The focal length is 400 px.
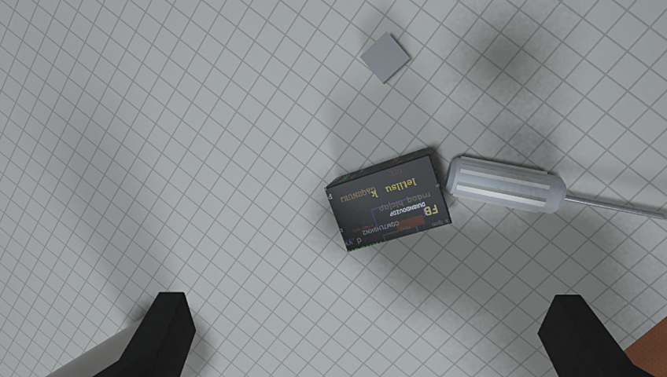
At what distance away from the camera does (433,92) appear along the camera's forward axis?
236mm

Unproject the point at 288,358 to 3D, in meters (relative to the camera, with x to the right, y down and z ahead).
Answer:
(-0.034, 0.127, 0.295)

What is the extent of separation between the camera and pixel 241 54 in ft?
0.84

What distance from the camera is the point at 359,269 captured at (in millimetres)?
269

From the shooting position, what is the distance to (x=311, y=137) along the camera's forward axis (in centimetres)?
25.7

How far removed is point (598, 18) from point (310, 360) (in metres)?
0.28

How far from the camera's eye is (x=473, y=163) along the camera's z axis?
224mm

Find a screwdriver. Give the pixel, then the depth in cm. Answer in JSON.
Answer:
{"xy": [520, 188], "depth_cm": 21.6}

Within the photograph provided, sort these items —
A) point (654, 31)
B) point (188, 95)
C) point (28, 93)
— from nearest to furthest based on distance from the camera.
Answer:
point (654, 31) → point (188, 95) → point (28, 93)

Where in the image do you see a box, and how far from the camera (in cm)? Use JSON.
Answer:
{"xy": [388, 200], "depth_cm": 21.8}

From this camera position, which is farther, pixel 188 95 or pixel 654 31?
pixel 188 95

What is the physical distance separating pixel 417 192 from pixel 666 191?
141 millimetres

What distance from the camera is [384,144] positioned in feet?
0.81

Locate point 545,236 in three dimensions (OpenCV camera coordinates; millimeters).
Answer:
(128, 29, 239)

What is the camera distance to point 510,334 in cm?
25.6

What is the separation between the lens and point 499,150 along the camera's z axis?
0.771 feet

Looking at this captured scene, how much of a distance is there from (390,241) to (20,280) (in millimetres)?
314

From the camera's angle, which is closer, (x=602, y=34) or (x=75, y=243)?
(x=602, y=34)

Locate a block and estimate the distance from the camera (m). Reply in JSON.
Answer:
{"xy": [385, 57], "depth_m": 0.226}

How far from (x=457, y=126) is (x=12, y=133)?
0.33 meters
